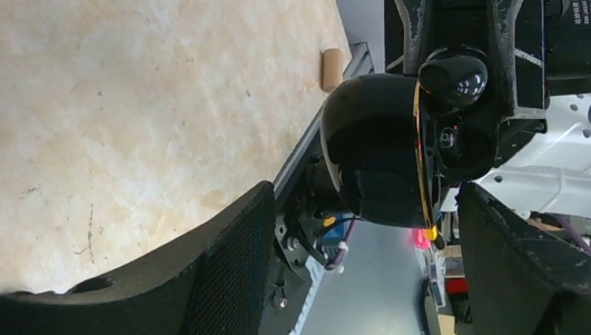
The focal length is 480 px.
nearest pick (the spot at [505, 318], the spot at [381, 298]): The spot at [505, 318].
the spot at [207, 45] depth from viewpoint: 0.390 m.
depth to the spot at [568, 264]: 0.080 m.
